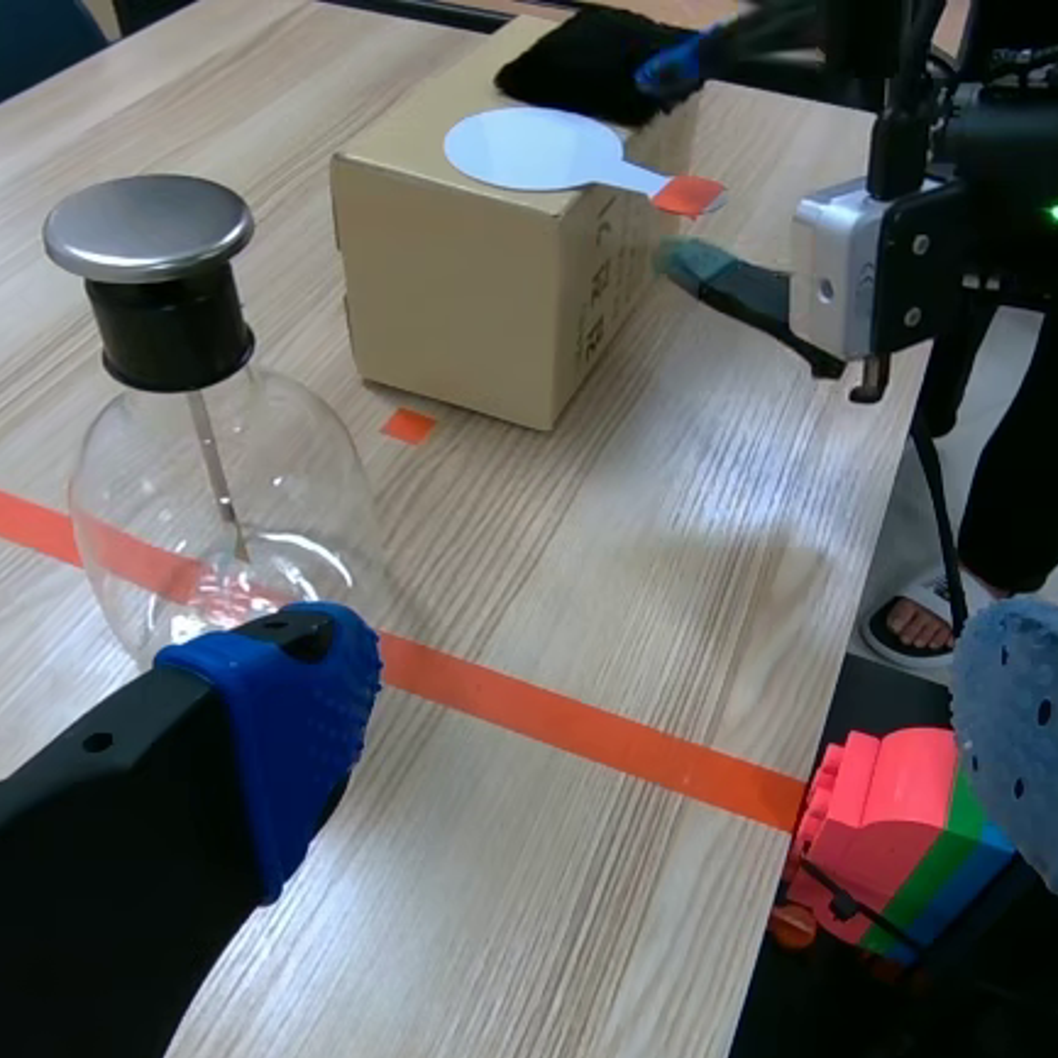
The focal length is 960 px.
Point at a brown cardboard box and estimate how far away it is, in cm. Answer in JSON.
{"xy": [492, 294], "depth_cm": 38.2}
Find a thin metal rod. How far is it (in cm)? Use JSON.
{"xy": [199, 404], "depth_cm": 26.6}
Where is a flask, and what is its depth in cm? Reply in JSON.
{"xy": [221, 494], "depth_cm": 28.0}
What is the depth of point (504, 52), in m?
0.434
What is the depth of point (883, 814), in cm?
26.8
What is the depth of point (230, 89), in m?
0.636
